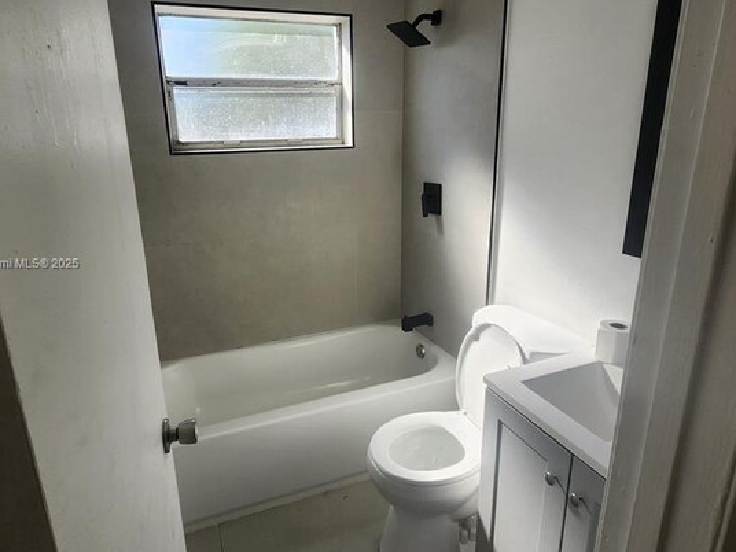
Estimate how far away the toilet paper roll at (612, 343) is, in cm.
136.2
